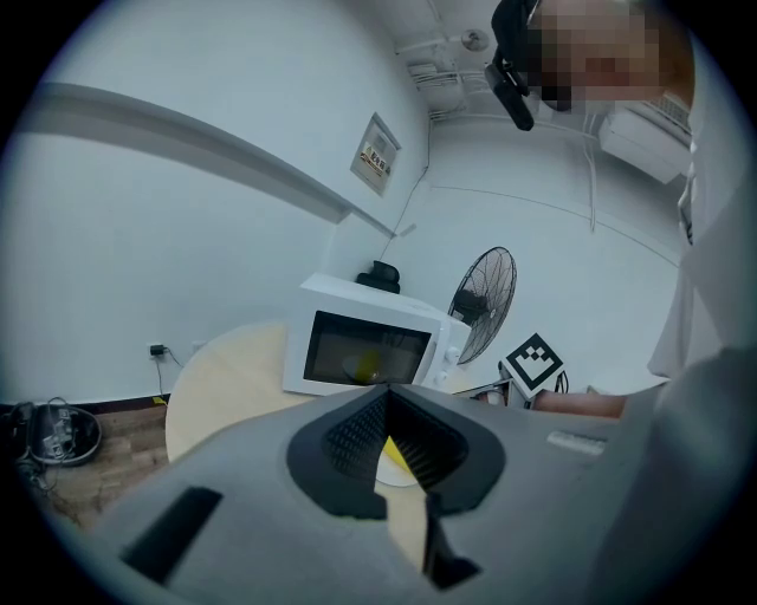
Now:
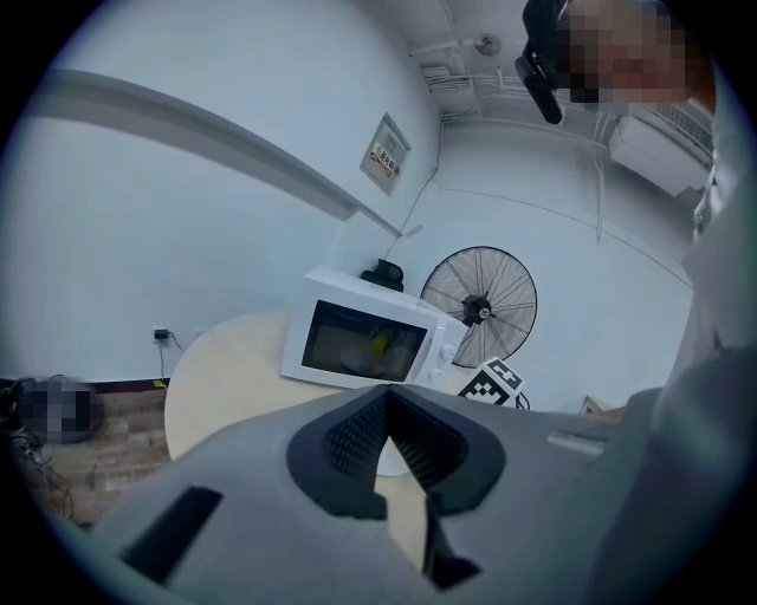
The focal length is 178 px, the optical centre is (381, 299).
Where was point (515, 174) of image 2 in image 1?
[506, 169]
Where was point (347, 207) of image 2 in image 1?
[339, 210]
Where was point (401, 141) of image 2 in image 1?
[391, 140]
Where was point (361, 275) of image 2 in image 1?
[357, 279]
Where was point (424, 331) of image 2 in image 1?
[428, 335]
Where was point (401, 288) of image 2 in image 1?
[398, 289]
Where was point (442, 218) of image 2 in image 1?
[436, 216]
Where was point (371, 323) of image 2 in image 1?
[373, 329]
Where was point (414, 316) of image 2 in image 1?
[417, 320]
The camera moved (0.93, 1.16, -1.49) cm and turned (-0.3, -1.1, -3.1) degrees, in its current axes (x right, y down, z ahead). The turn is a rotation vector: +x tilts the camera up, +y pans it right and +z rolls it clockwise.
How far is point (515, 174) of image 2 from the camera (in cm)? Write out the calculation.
Same point in image 1: (506, 169)
Lens distortion: too large to triangulate
Depth ≈ 127.3 cm
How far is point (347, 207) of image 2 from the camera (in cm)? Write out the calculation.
Same point in image 1: (339, 210)
Lens distortion: too large to triangulate
Depth ≈ 129.2 cm
